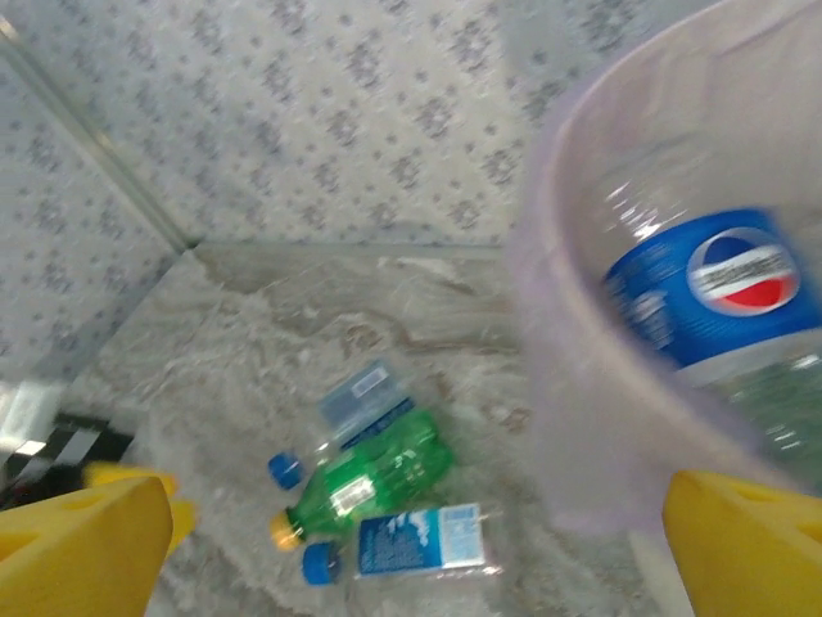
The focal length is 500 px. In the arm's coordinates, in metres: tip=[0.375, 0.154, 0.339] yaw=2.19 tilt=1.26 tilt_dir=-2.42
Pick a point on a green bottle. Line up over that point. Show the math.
Green bottle: at (394, 465)
Where the gripper would land: below the picture
Gap right in the picture: about -0.102 m
Gap up in the picture: about 0.156 m
Picture right, in the arm's axes = (cos(yaw), sin(yaw)) = (cos(2.19), sin(2.19)) = (-0.580, 0.814)
Picture up, in the arm's axes = (-sin(yaw), cos(yaw)) = (-0.814, -0.580)
Move = gap right * picture right + gap up * picture up = -0.102 * (-0.580, 0.814) + 0.156 * (-0.814, -0.580) = (-0.068, -0.174) m
Goal = tip + move = (0.375, 0.154) + (-0.068, -0.174) = (0.307, -0.020) m
Distance to move = sqrt((-0.068)^2 + (-0.174)^2) = 0.187 m
Already lined up (within 0.02 m)? 0.187 >= 0.02, so no
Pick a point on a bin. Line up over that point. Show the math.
Bin: at (732, 77)
Where the gripper would land: below the picture
Gap right in the picture: about 0.144 m
Gap up in the picture: about 0.197 m
Picture right, in the arm's axes = (cos(yaw), sin(yaw)) = (cos(2.19), sin(2.19)) = (-0.580, 0.814)
Picture up, in the arm's axes = (-sin(yaw), cos(yaw)) = (-0.814, -0.580)
Move = gap right * picture right + gap up * picture up = 0.144 * (-0.580, 0.814) + 0.197 * (-0.814, -0.580) = (-0.244, 0.003) m
Goal = tip + move = (0.375, 0.154) + (-0.244, 0.003) = (0.131, 0.157) m
Distance to move = sqrt((-0.244)^2 + 0.003^2) = 0.244 m
Already lined up (within 0.02 m)? 0.244 >= 0.02, so no
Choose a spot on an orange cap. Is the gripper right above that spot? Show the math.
Orange cap: at (284, 536)
Where the gripper would land: below the picture
Gap right in the picture: about -0.202 m
Gap up in the picture: about 0.121 m
Picture right, in the arm's axes = (cos(yaw), sin(yaw)) = (cos(2.19), sin(2.19)) = (-0.580, 0.814)
Picture up, in the arm's axes = (-sin(yaw), cos(yaw)) = (-0.814, -0.580)
Move = gap right * picture right + gap up * picture up = -0.202 * (-0.580, 0.814) + 0.121 * (-0.814, -0.580) = (0.019, -0.235) m
Goal = tip + move = (0.375, 0.154) + (0.019, -0.235) = (0.394, -0.081) m
Distance to move = sqrt(0.019^2 + (-0.235)^2) = 0.236 m
Lined up (within 0.02 m)? 0.236 >= 0.02, so no
